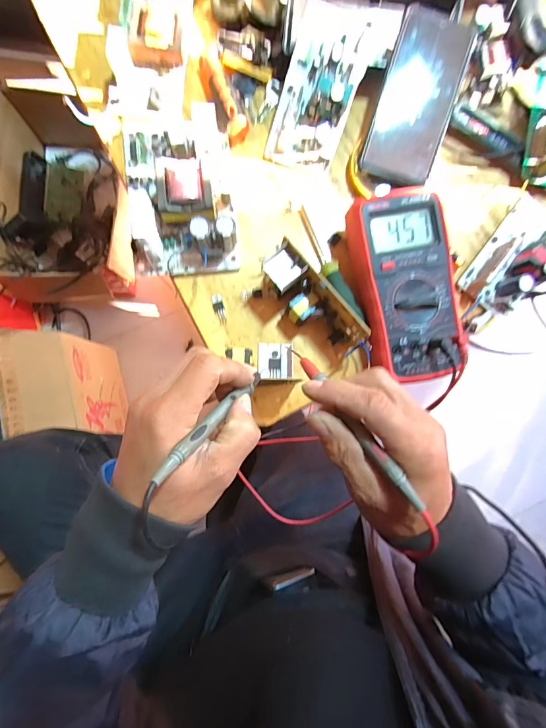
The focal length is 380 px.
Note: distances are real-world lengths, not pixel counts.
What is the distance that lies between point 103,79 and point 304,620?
581mm

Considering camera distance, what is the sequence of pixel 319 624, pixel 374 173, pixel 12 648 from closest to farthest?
pixel 12 648 → pixel 319 624 → pixel 374 173

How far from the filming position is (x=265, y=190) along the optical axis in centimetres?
40.4

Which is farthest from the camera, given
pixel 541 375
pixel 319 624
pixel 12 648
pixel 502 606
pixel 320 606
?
pixel 541 375

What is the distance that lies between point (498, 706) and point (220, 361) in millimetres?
263

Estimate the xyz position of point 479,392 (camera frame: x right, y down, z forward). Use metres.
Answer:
(0.515, 0.072, 0.938)

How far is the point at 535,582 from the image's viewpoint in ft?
0.872

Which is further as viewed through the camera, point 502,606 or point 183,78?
point 183,78

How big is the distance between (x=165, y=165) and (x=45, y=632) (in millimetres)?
371

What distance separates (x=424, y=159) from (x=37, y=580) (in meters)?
0.495

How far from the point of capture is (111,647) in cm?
23.5

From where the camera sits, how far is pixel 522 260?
0.387m

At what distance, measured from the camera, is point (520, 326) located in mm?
949

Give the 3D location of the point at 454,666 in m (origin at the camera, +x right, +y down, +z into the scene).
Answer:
(0.125, 0.208, 0.258)

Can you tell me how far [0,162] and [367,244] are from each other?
840 mm

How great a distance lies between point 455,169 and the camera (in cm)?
41.8

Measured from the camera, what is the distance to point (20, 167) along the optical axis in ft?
2.712

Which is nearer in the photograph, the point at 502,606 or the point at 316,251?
the point at 502,606

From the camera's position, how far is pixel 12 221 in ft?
2.543

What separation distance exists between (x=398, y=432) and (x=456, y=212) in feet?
1.018

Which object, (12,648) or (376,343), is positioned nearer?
(12,648)

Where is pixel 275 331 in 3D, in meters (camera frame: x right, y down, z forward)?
(0.002, -0.034, 0.394)

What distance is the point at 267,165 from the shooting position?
40.7 centimetres
